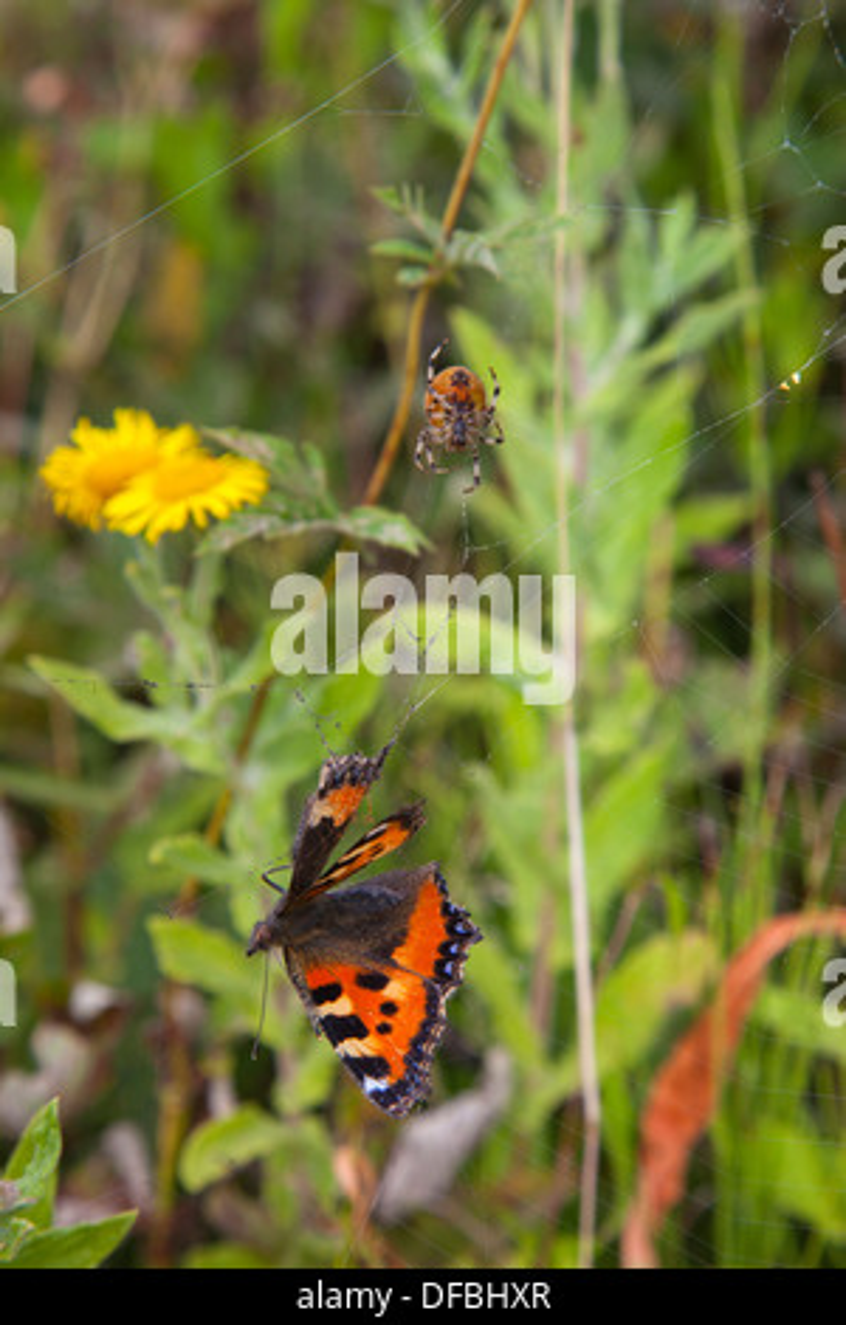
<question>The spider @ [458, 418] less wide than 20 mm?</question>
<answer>yep</answer>
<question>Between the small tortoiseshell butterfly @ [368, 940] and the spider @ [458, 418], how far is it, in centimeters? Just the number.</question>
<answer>7.2</answer>
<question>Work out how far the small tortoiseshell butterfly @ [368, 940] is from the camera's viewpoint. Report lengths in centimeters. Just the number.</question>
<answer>24.0</answer>
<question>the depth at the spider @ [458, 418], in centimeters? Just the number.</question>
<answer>26.9</answer>
